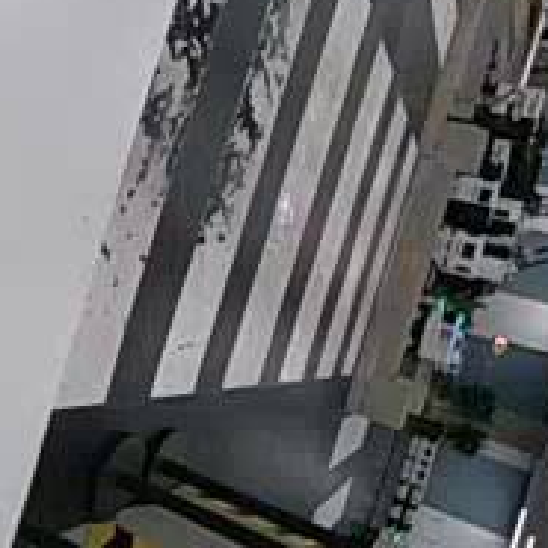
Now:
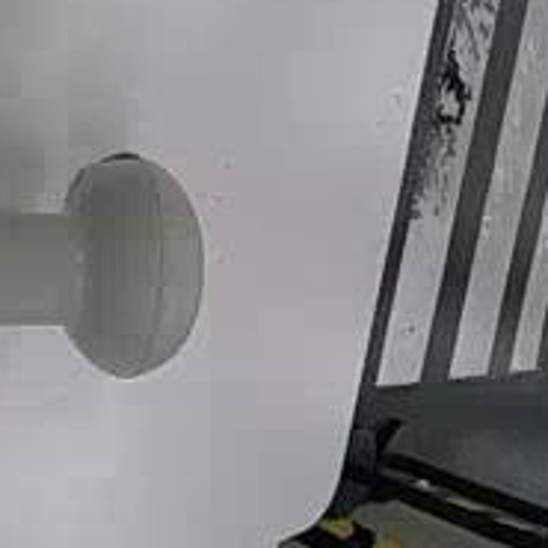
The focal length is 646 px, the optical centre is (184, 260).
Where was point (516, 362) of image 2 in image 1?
[285, 374]
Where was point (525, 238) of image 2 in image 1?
[302, 264]
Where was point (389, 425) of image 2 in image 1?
[160, 433]
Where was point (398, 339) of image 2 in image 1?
[175, 353]
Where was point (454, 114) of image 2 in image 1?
[245, 150]
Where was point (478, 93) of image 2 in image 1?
[269, 133]
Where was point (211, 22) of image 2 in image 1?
out of view
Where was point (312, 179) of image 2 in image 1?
out of view
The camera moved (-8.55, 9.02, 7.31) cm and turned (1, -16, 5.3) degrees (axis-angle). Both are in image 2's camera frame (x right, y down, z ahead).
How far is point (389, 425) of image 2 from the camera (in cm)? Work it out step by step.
Same point in image 1: (160, 433)
Lens distortion: small
Corrected for the turn = (160, 433) rotated by (-1, 16, -5.3) degrees = (361, 444)
Shift in x = 361 - 389 = -28 px
Pixels from centre = 361 - 184 = 177 px
Depth = (focal length * move right - pixels from centre * move ahead) / shift = (646 * (-8.55) - 177 * 7.31) / (-28) = (-5523.3 - 1293.87) / (-28) = -6817.17 / (-28) = 243.5 cm
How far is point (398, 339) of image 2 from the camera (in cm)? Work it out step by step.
Same point in image 1: (175, 353)
Lens distortion: small
Corrected for the turn = (175, 353) rotated by (-1, 16, -5.3) degrees = (369, 360)
Shift in x = 369 - 398 = -29 px
Pixels from centre = 369 - 184 = 185 px
Depth = (focal length * move right - pixels from centre * move ahead) / shift = (646 * (-8.55) - 185 * 7.31) / (-29) = (-5523.3 - 1352.35) / (-29) = -6875.65 / (-29) = 237.1 cm
